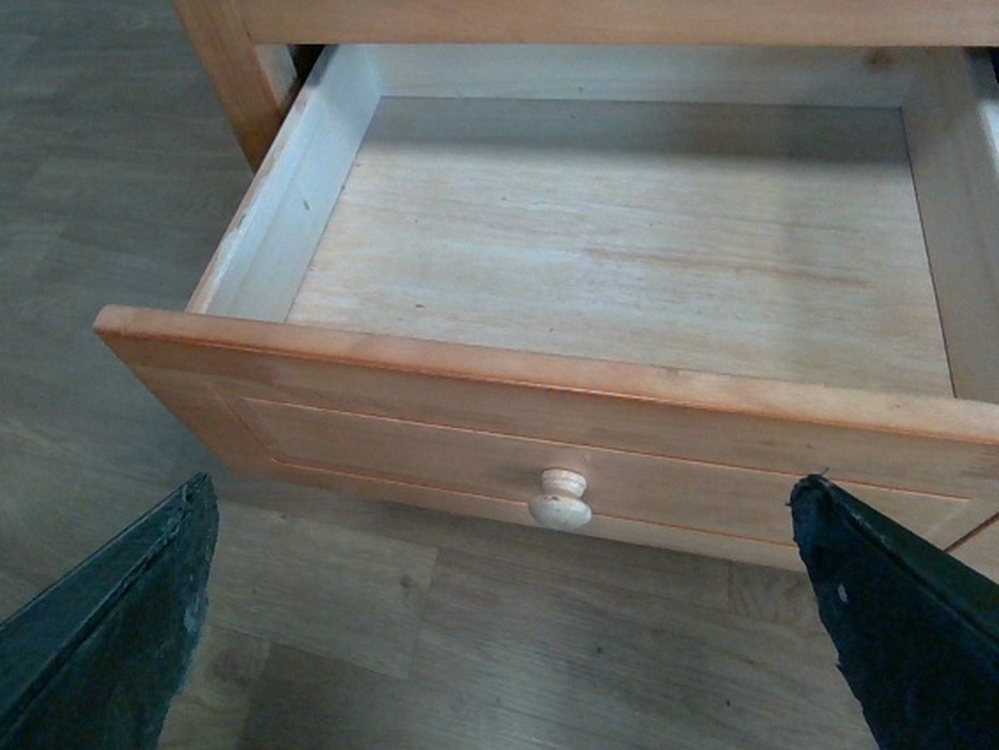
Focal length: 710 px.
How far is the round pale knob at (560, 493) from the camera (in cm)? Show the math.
True span: about 2.3 cm
Edges: (560, 469), (560, 529)
Span in the image = 529 - 469 = 60 px
Distance from the camera = focal length * true span / span in the image = 710 * 2.3 / 60 = 27.2 cm
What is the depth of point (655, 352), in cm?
35.1
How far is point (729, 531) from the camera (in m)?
0.298
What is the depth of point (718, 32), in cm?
31.6
